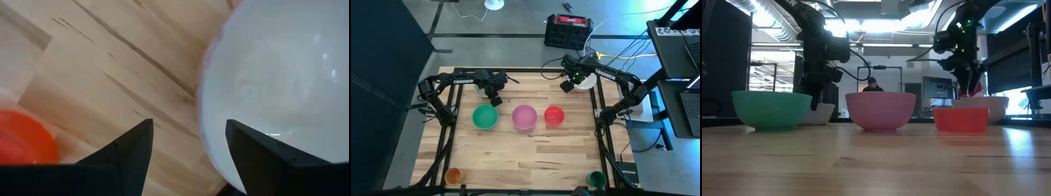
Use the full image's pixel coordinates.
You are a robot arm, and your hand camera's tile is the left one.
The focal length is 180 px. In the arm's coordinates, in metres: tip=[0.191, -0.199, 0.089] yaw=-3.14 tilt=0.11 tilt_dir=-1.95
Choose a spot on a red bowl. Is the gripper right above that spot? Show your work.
Red bowl: pixel (22, 138)
Where the gripper would land: (178, 90)
Offset right in the image ≈ -0.172 m
Offset up in the image ≈ -0.049 m
Image right, in the arm's axes = (cos(yaw), sin(yaw)) = (cos(-3.14), sin(-3.14)) = (-1.000, -0.002)
Image up, in the arm's axes = (-sin(yaw), cos(yaw)) = (0.002, -1.000)
Move = offset right × image right + offset up × image up = -0.172 × (-1.000, -0.002) + (-0.049) × (0.002, -1.000) = (0.172, 0.049) m
New position = tip + move = (0.191, -0.199) + (0.172, 0.049) = (0.363, -0.150) m
Distance to move = √(0.172² + 0.049²) = 0.179 m
Lined up (within 0.02 m)? 0.179 ≥ 0.02, so no
